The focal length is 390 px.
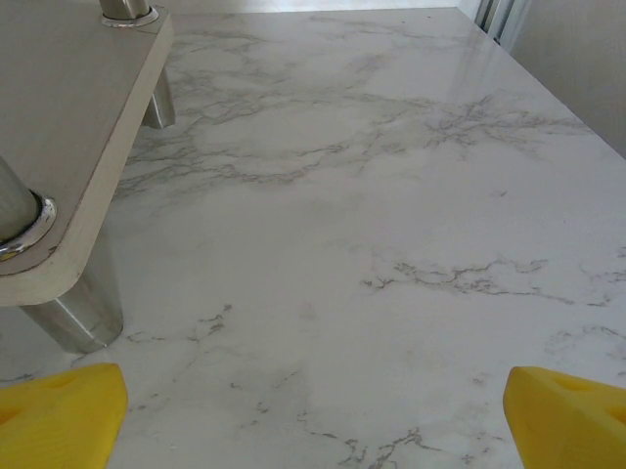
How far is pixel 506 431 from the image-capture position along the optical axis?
0.473 ft

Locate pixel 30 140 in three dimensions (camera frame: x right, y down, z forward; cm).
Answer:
(-10.4, -3.6, 14.1)

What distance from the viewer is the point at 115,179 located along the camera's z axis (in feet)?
0.483

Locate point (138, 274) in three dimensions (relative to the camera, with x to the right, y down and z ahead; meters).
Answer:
(-0.083, 0.017, 0.183)

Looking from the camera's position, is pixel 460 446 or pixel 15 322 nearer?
pixel 460 446

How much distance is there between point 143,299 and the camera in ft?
0.571

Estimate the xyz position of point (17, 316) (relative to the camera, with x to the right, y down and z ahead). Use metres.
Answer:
(-0.129, 0.034, 0.166)

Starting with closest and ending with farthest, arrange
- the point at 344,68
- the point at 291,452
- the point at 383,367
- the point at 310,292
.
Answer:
the point at 291,452 → the point at 383,367 → the point at 310,292 → the point at 344,68

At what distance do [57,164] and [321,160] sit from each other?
0.484ft

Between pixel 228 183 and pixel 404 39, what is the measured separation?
0.833ft

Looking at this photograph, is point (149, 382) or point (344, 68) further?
point (344, 68)

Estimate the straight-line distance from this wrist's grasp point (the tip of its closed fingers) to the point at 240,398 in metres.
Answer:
0.067

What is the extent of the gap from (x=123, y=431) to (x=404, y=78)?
0.306 meters

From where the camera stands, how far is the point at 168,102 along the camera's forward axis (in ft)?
0.831

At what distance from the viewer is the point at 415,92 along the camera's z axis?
0.997 feet

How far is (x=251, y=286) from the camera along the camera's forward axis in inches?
7.13

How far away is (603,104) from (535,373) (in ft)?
1.120

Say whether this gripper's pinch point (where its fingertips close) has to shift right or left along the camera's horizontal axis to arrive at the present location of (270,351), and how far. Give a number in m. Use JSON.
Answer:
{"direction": "left", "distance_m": 0.018}

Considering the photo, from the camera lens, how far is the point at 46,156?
0.444 feet

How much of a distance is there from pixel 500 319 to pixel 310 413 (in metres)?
0.096

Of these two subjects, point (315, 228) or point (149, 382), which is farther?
point (315, 228)

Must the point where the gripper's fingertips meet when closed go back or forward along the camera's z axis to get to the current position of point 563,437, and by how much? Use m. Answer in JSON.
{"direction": "back", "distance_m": 0.020}

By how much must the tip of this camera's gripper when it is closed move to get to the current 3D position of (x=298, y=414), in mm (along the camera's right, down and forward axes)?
(-6, 31, 52)

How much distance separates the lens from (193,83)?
0.299m

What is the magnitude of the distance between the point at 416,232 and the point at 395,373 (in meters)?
0.081

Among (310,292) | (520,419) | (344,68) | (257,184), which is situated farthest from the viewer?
(344,68)

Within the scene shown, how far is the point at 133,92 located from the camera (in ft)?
0.549
